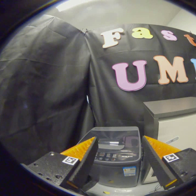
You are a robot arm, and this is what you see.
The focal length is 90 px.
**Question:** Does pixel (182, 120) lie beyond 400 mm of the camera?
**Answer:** no

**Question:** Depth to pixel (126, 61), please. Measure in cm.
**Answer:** roughly 63.7 cm

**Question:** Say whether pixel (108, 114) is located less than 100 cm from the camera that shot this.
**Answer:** yes

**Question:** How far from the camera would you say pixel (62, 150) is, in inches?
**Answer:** roughly 18.5 in

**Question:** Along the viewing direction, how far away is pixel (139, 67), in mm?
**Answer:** roughly 598 mm

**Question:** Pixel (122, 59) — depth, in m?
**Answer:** roughly 0.647 m

